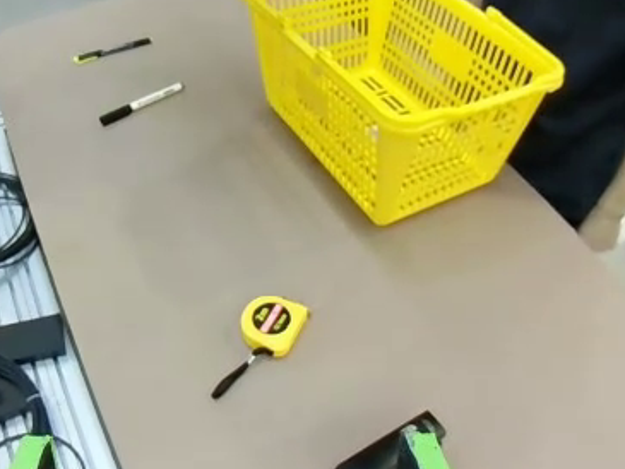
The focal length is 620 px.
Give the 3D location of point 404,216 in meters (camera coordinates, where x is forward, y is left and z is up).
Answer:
(0.739, -0.111, 0.022)

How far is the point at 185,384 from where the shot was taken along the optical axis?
1.899 feet

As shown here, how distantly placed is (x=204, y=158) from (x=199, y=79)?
0.184 m

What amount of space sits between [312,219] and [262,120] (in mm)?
194

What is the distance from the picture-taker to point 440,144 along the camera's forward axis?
63.0 cm

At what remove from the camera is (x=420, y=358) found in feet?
2.020

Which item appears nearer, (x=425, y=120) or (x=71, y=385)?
(x=425, y=120)

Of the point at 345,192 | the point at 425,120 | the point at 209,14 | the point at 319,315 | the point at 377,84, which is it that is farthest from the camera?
the point at 209,14

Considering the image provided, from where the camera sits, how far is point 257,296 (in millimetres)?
656

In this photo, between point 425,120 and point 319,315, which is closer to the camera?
point 425,120

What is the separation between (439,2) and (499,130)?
0.220 meters

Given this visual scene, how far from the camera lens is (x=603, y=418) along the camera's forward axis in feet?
1.904

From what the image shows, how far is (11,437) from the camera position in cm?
65.6

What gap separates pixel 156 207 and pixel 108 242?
7.4 cm

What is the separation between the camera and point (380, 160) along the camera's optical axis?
0.625 metres

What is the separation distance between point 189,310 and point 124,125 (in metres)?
0.329

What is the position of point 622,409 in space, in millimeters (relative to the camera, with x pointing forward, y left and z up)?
(588, -336, -180)

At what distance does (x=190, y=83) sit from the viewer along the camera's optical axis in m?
0.899

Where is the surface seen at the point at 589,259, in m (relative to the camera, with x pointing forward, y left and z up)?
(0.719, -0.346, -0.028)

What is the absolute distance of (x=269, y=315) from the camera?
0.615 meters

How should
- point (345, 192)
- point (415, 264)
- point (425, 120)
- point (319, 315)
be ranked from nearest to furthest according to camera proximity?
point (425, 120), point (319, 315), point (415, 264), point (345, 192)

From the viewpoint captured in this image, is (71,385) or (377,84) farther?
(377,84)

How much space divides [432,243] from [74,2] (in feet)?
9.140
